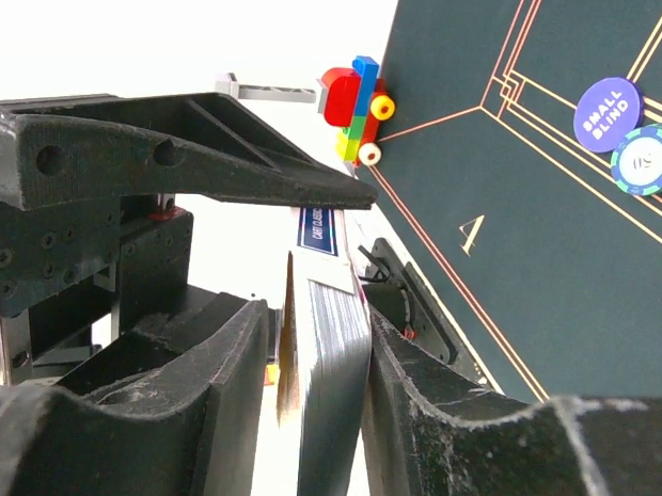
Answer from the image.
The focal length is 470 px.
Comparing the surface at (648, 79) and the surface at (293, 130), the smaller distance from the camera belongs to the surface at (648, 79).
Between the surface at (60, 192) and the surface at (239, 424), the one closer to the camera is the surface at (239, 424).
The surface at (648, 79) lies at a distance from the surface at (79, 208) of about 31.9 centimetres.
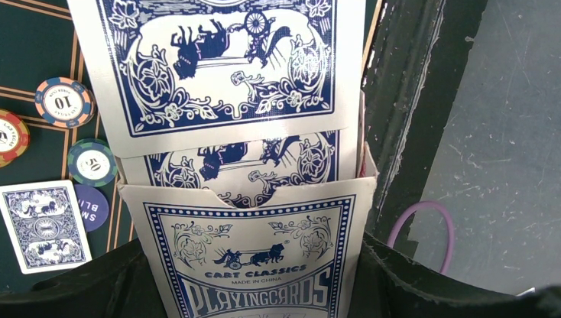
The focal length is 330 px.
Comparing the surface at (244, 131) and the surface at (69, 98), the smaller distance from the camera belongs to the surface at (244, 131).
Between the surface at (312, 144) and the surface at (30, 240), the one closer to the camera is the surface at (312, 144).
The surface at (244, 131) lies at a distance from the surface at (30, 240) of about 31.5 centimetres.
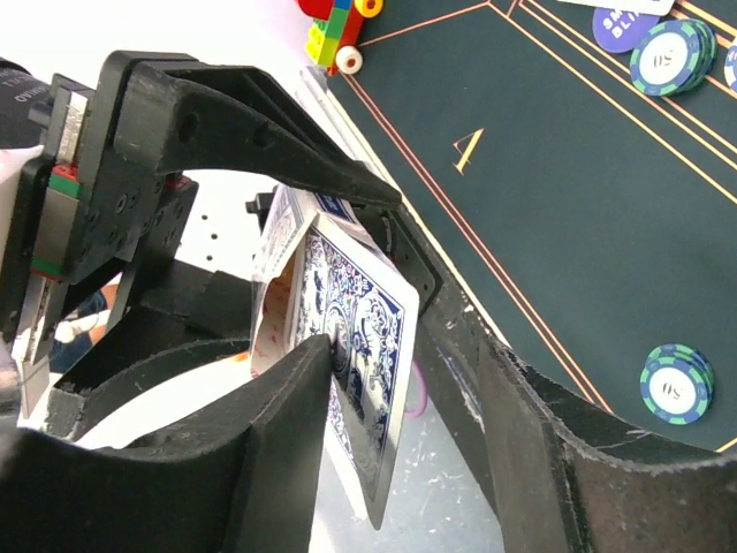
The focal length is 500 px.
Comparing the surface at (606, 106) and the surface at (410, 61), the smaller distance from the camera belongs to the surface at (606, 106).
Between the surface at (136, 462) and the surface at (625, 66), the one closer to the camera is the surface at (136, 462).
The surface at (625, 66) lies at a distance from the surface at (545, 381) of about 28.1 centimetres.
